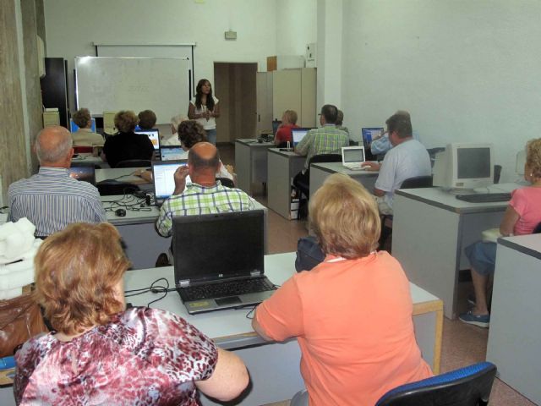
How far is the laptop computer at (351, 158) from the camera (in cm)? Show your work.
Edge pixels: (341, 157), (365, 157)
Physical size ≈ 24.6 cm
Apparent size = 365 - 341 = 24 px
Focal length ≈ 530 px
Depth = focal length * physical size / apparent size = 530 * 24.6 / 24 = 543.2 cm
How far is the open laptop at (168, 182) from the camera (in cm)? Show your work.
Edge pixels: (159, 161), (159, 206)
Physical size ≈ 32.6 cm
Apparent size = 206 - 161 = 45 px
Depth = focal length * physical size / apparent size = 530 * 32.6 / 45 = 384.0 cm
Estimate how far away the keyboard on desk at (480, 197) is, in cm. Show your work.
Edge pixels: (456, 198), (511, 197)
Physical size ≈ 38.8 cm
Apparent size = sqrt((511 - 456)^2 + (198 - 197)^2) = 55 px
Depth = focal length * physical size / apparent size = 530 * 38.8 / 55 = 373.9 cm
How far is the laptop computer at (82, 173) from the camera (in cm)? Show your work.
Edge pixels: (70, 172), (95, 172)
Physical size ≈ 18.8 cm
Apparent size = 95 - 70 = 25 px
Depth = focal length * physical size / apparent size = 530 * 18.8 / 25 = 398.6 cm
